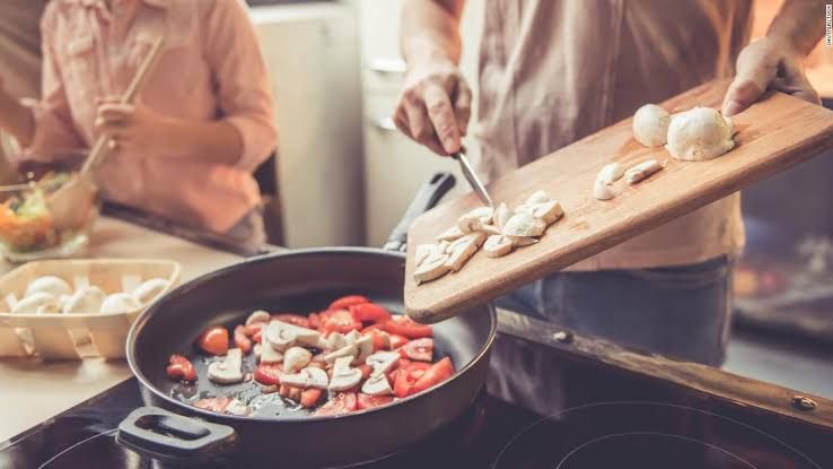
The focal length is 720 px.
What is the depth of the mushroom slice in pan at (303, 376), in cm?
82.4
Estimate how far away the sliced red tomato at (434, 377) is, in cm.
81.3
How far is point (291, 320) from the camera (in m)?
0.990
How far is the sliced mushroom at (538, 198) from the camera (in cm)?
83.9
